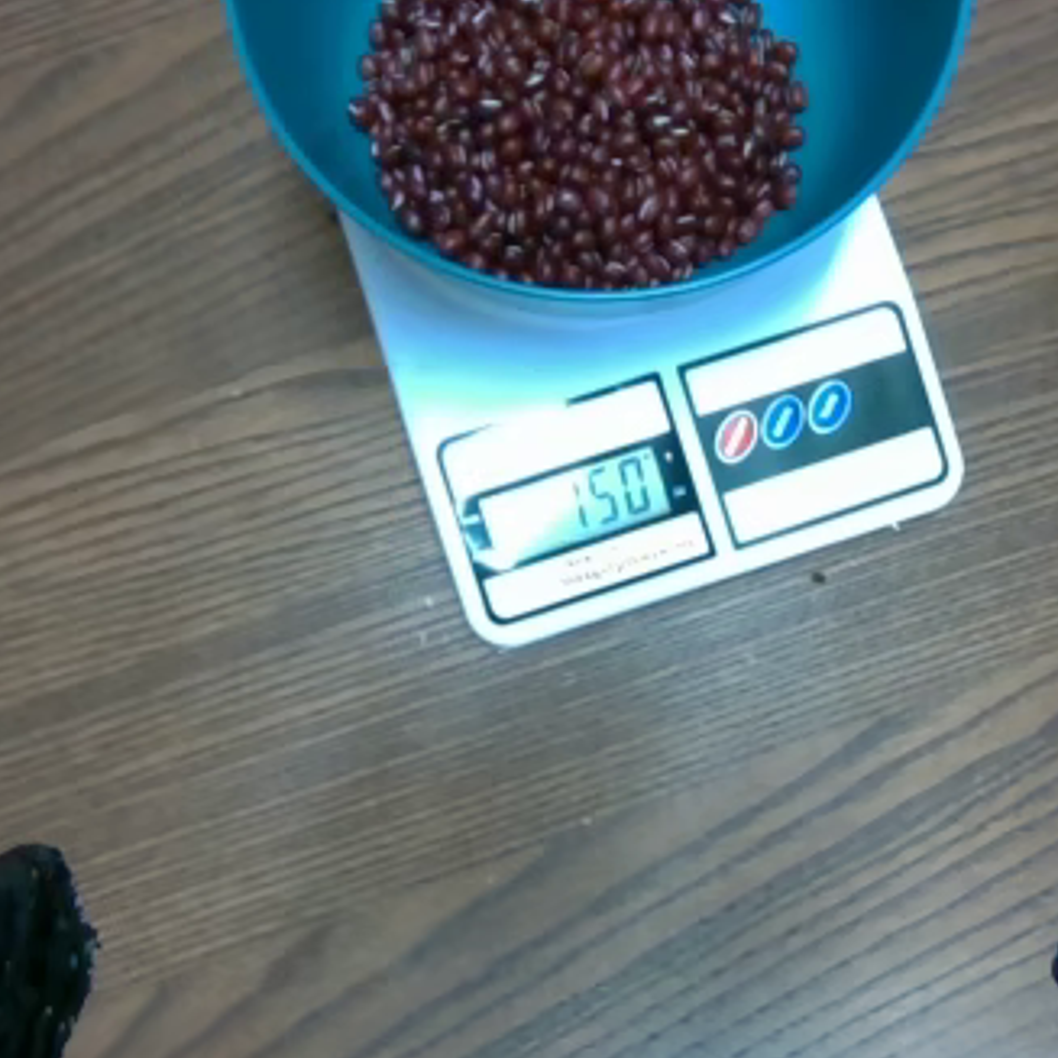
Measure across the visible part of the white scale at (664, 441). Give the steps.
Actual size ≈ 15.1 cm
Edge pixels: (411, 440), (910, 288)
Apparent size = sqrt((910 - 411)^2 + (440 - 288)^2) = 522 px
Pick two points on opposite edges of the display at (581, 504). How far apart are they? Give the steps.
Actual size ≈ 5.2 cm
Edge pixels: (490, 534), (663, 478)
Apparent size = sqrt((663 - 490)^2 + (534 - 478)^2) = 182 px
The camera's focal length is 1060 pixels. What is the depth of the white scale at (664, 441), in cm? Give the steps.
Distance from the camera = focal length * actual size / apparent size = 1060 * 15.1 / 522 = 30.7 cm
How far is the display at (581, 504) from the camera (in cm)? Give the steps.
Distance from the camera = focal length * actual size / apparent size = 1060 * 5.2 / 182 = 30.3 cm
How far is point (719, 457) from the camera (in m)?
0.304
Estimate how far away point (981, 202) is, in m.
0.332
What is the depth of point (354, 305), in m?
0.326
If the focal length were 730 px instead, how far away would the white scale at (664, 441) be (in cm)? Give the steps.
Distance from the camera = focal length * actual size / apparent size = 730 * 15.1 / 522 = 21.1 cm
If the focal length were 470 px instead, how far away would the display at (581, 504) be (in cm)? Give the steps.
Distance from the camera = focal length * actual size / apparent size = 470 * 5.2 / 182 = 13.4 cm
